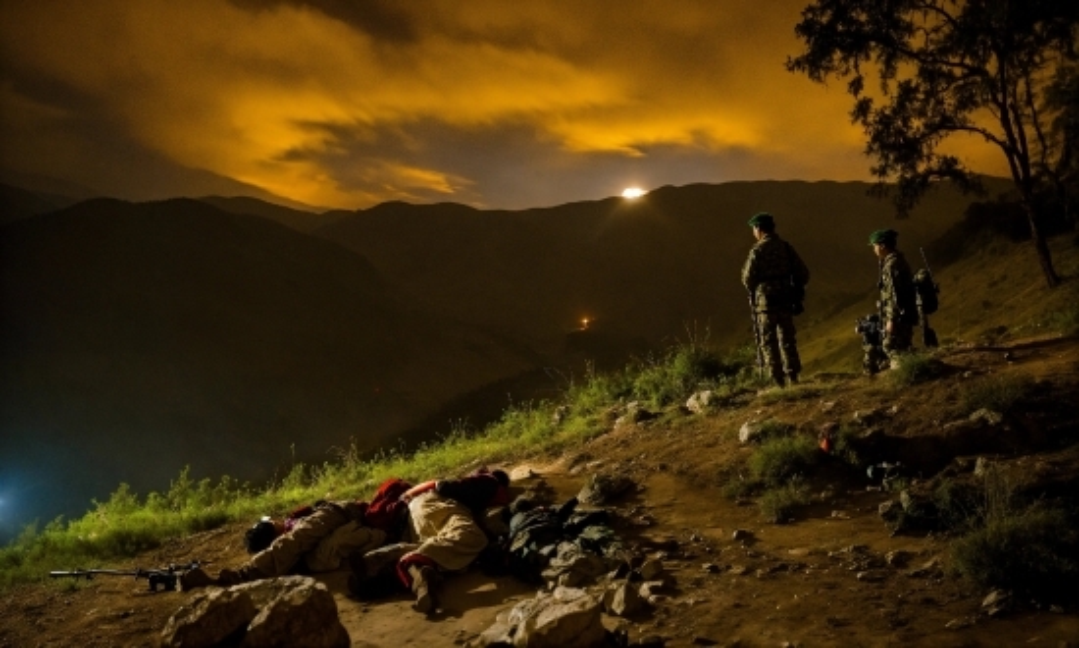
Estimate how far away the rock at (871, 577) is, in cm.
428.5
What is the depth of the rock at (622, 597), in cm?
427.0
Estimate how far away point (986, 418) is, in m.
6.141
